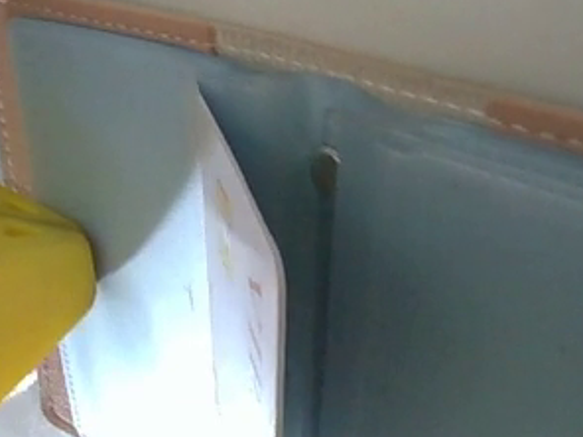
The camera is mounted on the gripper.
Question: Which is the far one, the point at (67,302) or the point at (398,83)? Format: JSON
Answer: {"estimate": "point at (67,302)"}

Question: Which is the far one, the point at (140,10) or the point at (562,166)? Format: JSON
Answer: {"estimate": "point at (140,10)"}

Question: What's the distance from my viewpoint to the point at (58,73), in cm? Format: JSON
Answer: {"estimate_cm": 13.5}

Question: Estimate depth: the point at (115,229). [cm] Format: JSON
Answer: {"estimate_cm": 13.9}

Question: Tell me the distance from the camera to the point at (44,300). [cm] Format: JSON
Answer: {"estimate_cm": 13.4}

